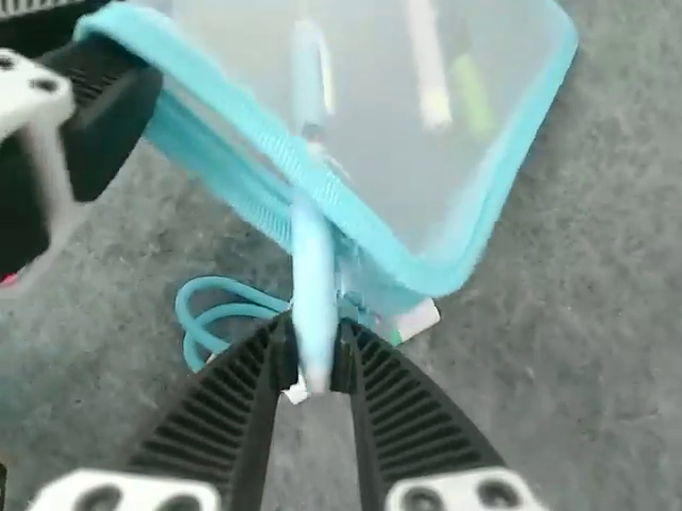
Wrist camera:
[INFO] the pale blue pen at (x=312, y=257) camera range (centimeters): 13.4
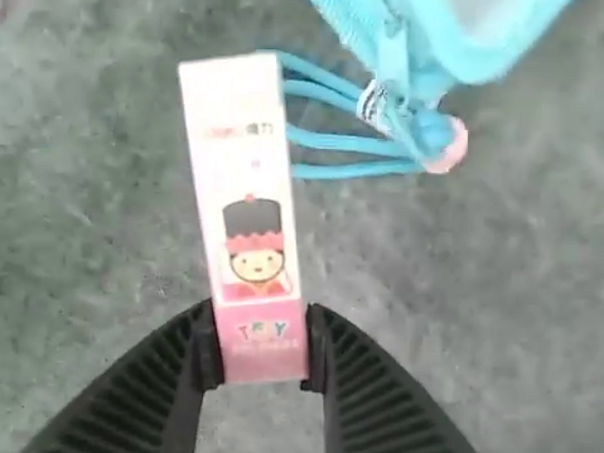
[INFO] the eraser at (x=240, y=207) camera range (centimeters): 11.1
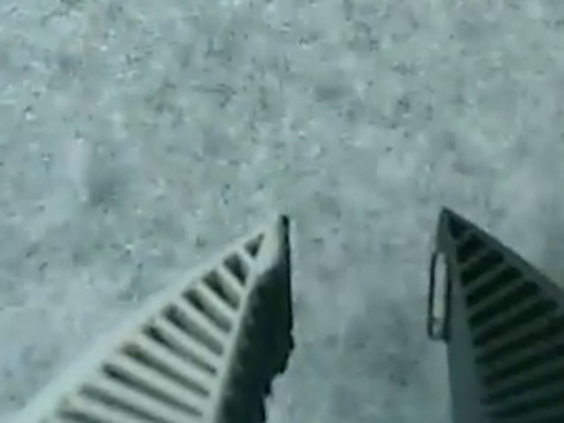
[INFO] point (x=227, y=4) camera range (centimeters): 17.5
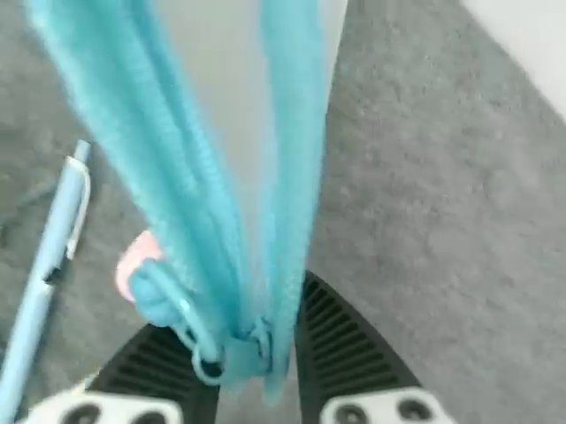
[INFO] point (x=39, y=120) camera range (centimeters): 20.0
